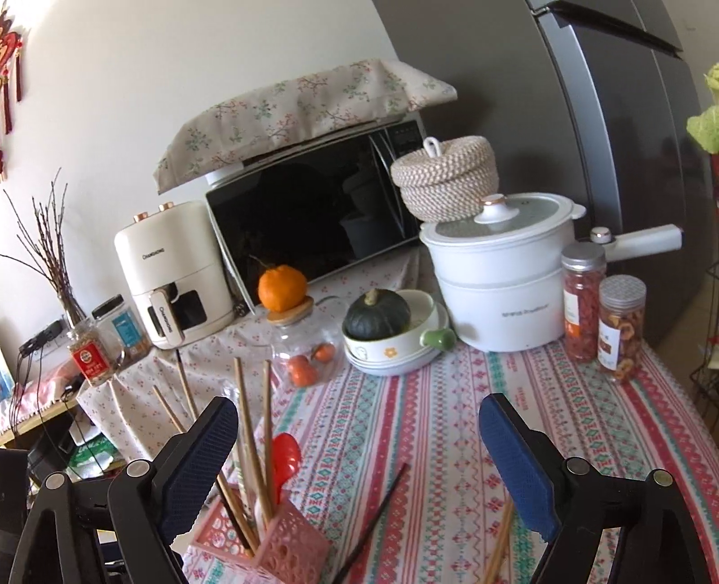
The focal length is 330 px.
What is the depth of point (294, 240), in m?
0.629
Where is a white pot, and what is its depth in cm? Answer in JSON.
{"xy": [499, 293], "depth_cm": 39.7}
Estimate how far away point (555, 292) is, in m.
0.381
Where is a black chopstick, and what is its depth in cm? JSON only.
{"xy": [374, 521], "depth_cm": 28.4}
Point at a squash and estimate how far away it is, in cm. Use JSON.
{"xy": [391, 332], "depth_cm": 48.2}
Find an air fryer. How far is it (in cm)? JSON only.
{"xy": [170, 274], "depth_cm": 61.3}
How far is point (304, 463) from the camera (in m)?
0.389
